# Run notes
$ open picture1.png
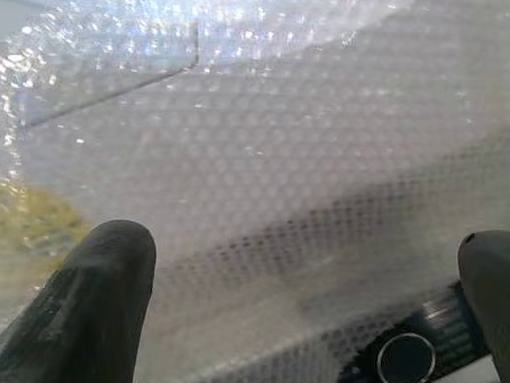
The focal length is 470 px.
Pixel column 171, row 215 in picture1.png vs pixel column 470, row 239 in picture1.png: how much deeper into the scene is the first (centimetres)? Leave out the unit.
15
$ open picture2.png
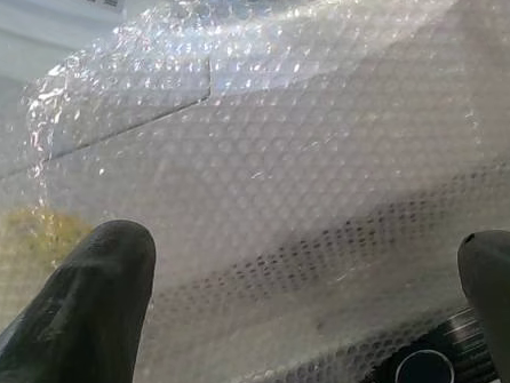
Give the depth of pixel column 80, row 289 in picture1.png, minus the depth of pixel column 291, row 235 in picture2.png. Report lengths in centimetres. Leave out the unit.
-20
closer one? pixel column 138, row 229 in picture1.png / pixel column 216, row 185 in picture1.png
pixel column 138, row 229 in picture1.png
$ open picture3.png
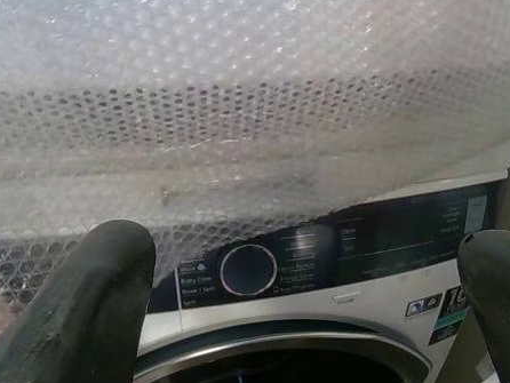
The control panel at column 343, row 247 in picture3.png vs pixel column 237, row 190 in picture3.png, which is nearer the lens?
pixel column 237, row 190 in picture3.png
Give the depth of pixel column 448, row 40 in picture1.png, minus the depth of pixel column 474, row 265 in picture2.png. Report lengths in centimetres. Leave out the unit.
14
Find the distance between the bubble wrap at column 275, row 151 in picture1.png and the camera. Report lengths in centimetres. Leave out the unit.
23
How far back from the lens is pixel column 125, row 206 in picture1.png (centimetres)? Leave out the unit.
23
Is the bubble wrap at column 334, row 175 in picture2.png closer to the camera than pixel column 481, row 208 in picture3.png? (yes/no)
yes
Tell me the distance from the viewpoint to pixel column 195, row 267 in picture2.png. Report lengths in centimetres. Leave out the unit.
27
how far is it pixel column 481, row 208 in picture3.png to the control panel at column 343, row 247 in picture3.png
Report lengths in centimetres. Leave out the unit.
16
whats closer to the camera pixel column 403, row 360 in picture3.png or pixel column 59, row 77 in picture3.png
pixel column 59, row 77 in picture3.png
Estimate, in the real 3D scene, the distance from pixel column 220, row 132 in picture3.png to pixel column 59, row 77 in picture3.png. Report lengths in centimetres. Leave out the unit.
9
